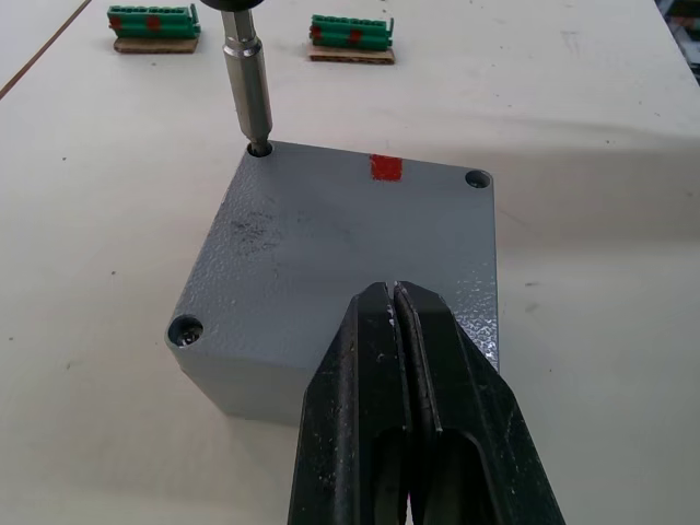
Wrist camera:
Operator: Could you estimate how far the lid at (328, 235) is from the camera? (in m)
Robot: 0.115
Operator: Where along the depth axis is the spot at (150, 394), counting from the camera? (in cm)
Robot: 14.1
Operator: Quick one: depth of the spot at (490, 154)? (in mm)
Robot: 217
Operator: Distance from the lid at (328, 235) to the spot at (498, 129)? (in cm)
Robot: 15.6
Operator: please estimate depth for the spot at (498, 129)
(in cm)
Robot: 22.9
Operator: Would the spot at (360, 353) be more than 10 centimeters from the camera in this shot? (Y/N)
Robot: N.
